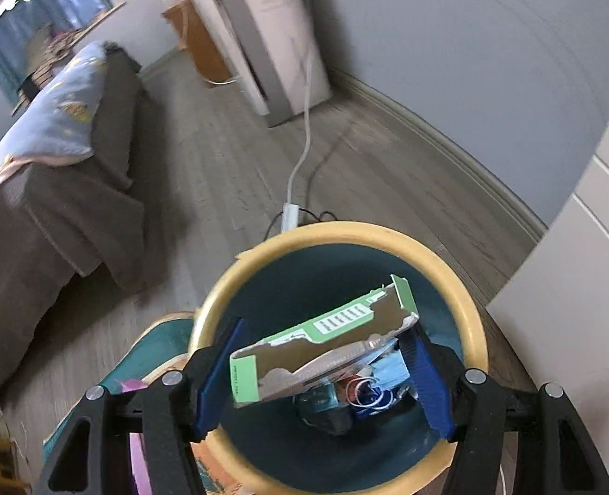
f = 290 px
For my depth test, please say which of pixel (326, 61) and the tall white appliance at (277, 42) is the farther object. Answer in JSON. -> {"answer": "pixel (326, 61)"}
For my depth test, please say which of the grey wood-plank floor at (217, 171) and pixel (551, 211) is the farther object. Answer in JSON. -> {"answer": "grey wood-plank floor at (217, 171)"}
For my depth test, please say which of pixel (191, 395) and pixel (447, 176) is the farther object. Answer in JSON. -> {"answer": "pixel (447, 176)"}
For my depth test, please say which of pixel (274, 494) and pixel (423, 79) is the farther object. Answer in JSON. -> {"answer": "pixel (423, 79)"}
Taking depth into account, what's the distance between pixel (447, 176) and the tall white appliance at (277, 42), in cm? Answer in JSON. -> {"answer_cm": 56.2}
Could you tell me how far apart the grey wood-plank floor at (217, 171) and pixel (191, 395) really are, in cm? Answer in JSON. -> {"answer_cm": 82.3}
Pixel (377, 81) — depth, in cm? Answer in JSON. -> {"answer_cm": 62.9}
